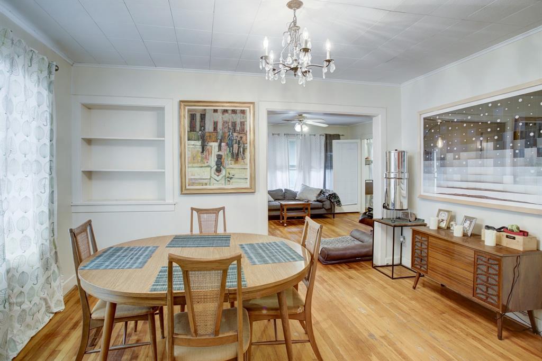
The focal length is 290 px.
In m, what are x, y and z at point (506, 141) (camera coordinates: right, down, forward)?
(2.17, -0.36, 2.67)

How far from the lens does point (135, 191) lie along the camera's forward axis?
3641 millimetres

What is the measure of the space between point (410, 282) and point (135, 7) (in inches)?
154

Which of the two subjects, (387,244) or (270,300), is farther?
(387,244)

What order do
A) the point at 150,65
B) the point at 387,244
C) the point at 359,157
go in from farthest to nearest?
the point at 359,157, the point at 387,244, the point at 150,65

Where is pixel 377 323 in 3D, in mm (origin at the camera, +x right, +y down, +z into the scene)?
(933, 1258, 2555)

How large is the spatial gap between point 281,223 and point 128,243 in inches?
195

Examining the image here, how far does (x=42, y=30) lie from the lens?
2.53 m

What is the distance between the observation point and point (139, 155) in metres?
3.65

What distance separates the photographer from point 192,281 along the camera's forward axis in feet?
4.53

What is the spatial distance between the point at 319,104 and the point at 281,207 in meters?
3.74

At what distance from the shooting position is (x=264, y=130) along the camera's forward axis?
3.73 meters

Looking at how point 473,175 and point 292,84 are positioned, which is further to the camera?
point 292,84

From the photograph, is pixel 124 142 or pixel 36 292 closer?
pixel 36 292

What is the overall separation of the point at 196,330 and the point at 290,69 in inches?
69.4

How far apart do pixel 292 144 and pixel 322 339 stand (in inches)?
265

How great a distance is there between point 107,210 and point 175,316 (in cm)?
218

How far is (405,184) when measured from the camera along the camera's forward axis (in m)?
3.70

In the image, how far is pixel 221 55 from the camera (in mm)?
3078

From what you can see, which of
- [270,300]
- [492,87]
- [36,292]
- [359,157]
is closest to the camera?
[270,300]

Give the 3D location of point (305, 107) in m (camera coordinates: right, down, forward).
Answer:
(0.45, -0.97, 3.84)

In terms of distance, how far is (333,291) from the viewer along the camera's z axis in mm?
3244

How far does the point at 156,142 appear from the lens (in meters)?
3.68
